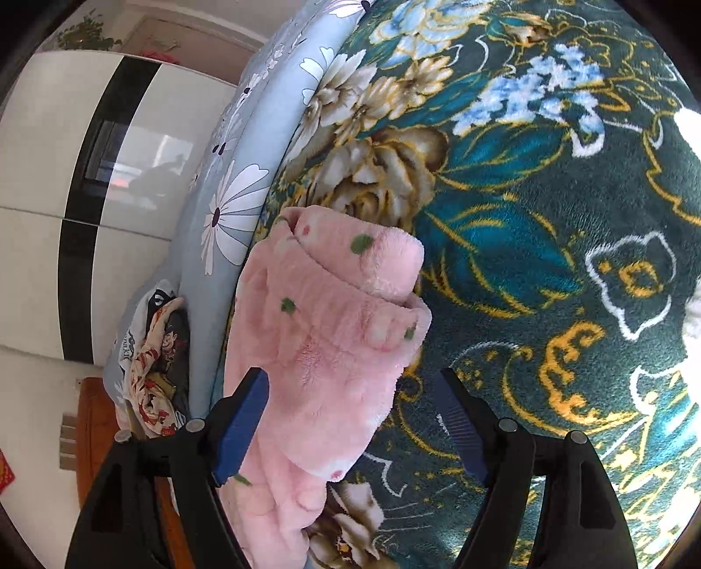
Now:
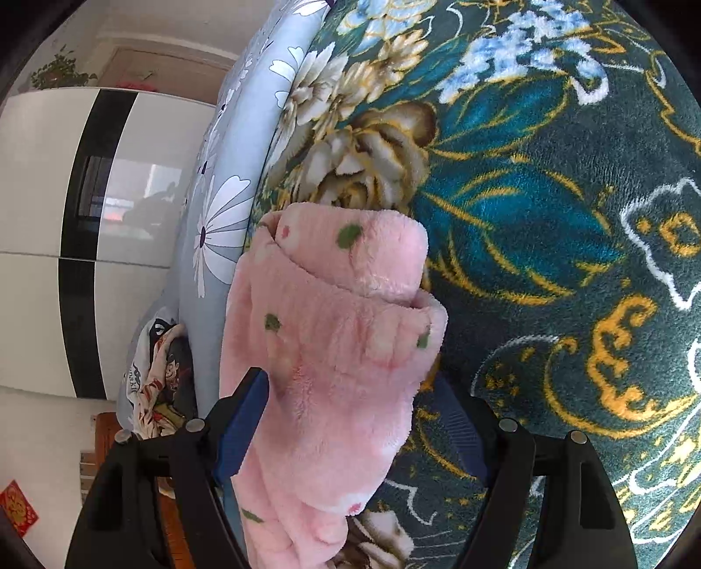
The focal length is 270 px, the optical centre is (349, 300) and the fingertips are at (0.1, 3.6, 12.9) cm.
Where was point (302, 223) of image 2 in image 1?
[322, 226]
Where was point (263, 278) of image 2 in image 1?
[282, 268]
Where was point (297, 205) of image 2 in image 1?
[317, 207]
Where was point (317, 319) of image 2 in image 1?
[328, 307]
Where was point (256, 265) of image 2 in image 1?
[276, 255]
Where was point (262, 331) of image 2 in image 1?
[277, 313]
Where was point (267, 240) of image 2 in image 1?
[288, 234]
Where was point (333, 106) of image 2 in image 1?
[356, 114]
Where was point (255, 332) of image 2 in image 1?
[269, 314]
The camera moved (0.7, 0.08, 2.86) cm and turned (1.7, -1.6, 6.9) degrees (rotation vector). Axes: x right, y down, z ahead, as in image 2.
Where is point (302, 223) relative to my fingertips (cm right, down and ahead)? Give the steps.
In image 1: (322, 226)
Lens distortion: small
With the camera's turn undone = (322, 226) rotated by (-1.7, 1.6, -6.9) degrees = (322, 238)
Parallax in x = 322 - 302 = 20 px
Pixels from centre = 322 - 349 = -27 px
Depth = (focal length * move right - pixels from centre * move ahead) / parallax = (270 * 0.7 - (-27) * 2.86) / 20 = (189 - (-77.22)) / 20 = 266.22 / 20 = 13.3 cm
Right of the camera: about -2.4 cm
Down from the camera: about -4.0 cm
From the fingertips = (right, down, depth) - fingertips = (-2.4, -4.0, 13.3) - (0.1, 3.6, 12.9) = (-2.5, -7.6, 0.4) cm
If I closed now, would that point be between the fingertips? no
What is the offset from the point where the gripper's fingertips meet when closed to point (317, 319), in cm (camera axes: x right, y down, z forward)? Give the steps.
In image 1: (328, 307)
Lens distortion: small
With the camera's turn undone = (328, 307) rotated by (-1.7, 1.6, -6.9) degrees = (337, 317)
Parallax in x = 337 - 317 = 20 px
Pixels from centre = 337 - 349 = -12 px
Depth = (focal length * move right - pixels from centre * move ahead) / parallax = (270 * 0.7 - (-12) * 2.86) / 20 = (189 - (-34.32)) / 20 = 223.32 / 20 = 11.2 cm
Right of the camera = (x - centre x) * depth / focal length = (317 - 349) * 11.2 / 270 = -1.3 cm
Down from the camera = (y - centre y) * depth / focal length = (319 - 300) * 11.2 / 270 = 0.8 cm
From the fingertips = (right, down, depth) - fingertips = (-1.3, 0.8, 11.2) - (0.1, 3.6, 12.9) = (-1.4, -2.8, -1.7) cm
If I closed now, would that point be between the fingertips? no
